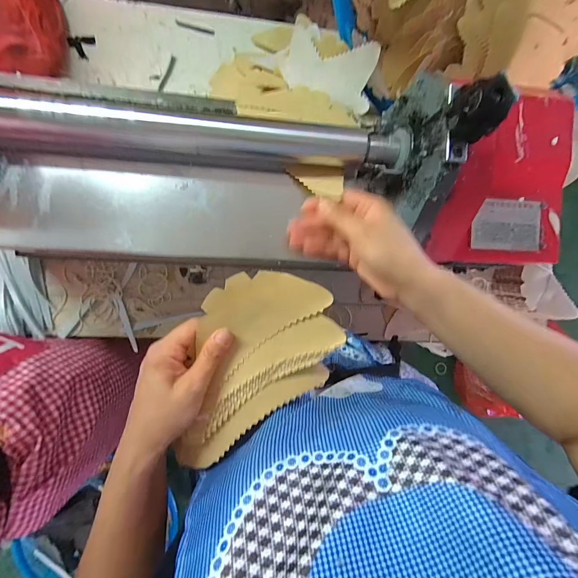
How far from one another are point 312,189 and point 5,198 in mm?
316

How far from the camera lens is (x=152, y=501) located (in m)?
0.29

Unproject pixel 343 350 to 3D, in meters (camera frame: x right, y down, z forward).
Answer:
(0.076, 0.084, 0.438)

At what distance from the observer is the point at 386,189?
14.77 inches

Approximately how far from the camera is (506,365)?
277 millimetres

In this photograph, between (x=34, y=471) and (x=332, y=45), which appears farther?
(x=332, y=45)

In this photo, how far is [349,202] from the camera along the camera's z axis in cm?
32.9

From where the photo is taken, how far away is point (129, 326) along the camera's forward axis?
1.720 feet

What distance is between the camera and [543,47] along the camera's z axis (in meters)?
0.46

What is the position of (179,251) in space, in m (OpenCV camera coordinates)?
(-0.124, -0.042, 0.357)

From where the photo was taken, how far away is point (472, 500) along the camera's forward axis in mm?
161

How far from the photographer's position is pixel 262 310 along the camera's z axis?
0.997 ft

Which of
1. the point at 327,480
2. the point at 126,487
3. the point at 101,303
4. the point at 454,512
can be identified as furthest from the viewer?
the point at 101,303

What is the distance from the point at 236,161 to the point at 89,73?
0.36m

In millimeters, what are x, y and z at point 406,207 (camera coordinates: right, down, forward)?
(134, -93, 360)

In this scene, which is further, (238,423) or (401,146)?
(401,146)

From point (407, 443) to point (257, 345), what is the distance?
15.7 cm

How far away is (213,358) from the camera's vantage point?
0.29 m

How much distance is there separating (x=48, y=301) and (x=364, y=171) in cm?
51.9

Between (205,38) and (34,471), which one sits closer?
(34,471)

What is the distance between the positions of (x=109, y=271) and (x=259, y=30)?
470 mm

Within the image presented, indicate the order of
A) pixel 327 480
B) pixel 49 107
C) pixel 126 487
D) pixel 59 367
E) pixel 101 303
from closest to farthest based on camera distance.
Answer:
pixel 327 480 < pixel 126 487 < pixel 49 107 < pixel 59 367 < pixel 101 303

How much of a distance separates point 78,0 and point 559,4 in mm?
691
